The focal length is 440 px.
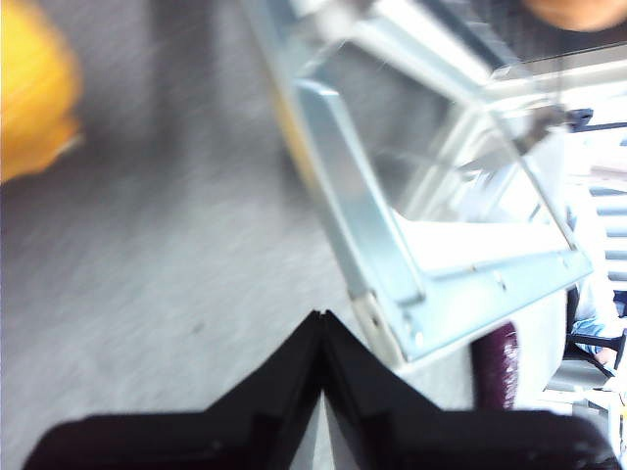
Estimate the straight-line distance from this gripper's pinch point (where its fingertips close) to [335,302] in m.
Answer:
0.15

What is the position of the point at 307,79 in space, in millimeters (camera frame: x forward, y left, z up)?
(149, 5, 52)

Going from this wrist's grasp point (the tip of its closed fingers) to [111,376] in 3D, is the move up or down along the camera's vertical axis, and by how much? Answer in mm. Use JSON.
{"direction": "down", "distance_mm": 23}

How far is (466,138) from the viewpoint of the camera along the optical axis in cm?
35.5

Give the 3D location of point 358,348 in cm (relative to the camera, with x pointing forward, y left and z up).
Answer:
(10.4, -0.9, -2.6)

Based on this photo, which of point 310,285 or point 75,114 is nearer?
point 75,114

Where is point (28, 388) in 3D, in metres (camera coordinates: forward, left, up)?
(0.147, 0.096, -0.050)

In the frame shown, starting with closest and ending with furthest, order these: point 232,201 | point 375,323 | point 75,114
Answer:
point 375,323 → point 75,114 → point 232,201

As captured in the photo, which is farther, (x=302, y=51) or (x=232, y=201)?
(x=232, y=201)

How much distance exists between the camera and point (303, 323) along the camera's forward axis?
120mm

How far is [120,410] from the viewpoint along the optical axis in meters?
0.17

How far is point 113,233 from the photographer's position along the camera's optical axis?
0.548ft

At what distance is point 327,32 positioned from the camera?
0.15m

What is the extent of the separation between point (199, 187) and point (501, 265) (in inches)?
5.86

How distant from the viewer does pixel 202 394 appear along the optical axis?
0.657 feet

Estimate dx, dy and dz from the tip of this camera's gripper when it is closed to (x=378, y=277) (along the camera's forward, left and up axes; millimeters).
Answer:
(15, -17, 17)

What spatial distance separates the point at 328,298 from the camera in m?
0.27

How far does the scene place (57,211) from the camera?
152mm

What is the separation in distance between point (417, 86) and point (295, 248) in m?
0.18

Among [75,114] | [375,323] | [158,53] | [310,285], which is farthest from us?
[310,285]

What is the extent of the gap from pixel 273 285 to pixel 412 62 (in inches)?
6.51

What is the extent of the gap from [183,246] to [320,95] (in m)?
0.09

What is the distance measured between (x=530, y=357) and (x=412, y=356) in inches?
23.02

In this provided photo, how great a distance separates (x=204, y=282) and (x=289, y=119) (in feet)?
0.30

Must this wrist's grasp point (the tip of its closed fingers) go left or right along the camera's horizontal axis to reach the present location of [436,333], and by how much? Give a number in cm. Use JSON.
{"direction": "right", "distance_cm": 3.8}

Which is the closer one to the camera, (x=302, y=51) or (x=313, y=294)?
(x=302, y=51)

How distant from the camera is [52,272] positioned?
15.1 cm
